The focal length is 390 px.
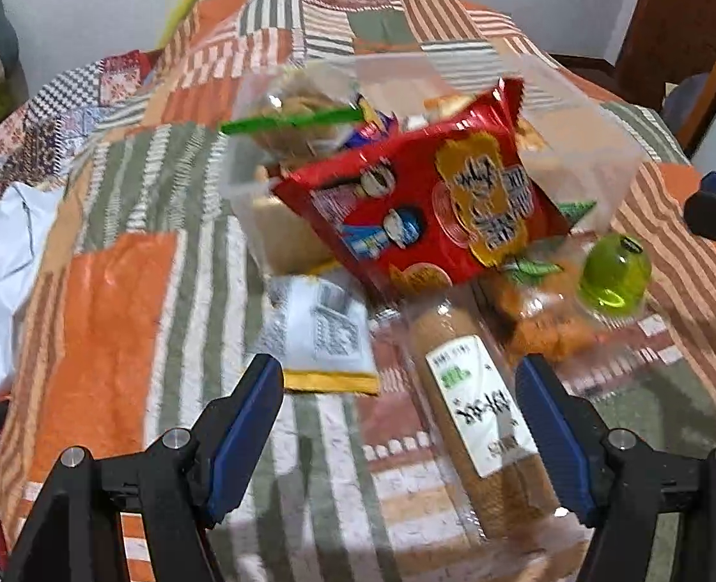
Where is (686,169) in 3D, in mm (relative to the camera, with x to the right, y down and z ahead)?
(350, -124, 297)

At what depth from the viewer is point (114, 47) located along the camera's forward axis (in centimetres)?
109.4

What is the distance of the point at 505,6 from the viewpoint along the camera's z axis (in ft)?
4.587

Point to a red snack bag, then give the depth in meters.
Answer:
(433, 203), 0.167 meters

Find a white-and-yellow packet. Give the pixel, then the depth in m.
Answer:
(324, 334), 0.188 m

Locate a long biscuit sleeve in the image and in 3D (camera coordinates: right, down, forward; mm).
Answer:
(484,408), at (48, 46, 142)

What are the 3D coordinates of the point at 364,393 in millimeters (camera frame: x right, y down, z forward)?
(3, 50, 188)

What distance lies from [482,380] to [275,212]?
0.427 feet

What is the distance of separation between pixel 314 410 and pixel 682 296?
25.1 centimetres

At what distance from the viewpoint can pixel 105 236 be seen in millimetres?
262

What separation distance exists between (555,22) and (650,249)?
6.586 ft

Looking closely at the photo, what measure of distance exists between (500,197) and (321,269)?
4.41 inches

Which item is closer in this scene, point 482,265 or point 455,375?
point 455,375

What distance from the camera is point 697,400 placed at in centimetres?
15.5

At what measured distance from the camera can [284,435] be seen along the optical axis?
0.175 m

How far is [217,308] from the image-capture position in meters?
0.229

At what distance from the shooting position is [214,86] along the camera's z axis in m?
0.428

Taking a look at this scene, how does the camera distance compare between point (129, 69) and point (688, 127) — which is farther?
point (688, 127)

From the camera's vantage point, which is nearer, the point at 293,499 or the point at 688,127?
the point at 293,499

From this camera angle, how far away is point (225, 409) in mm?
89
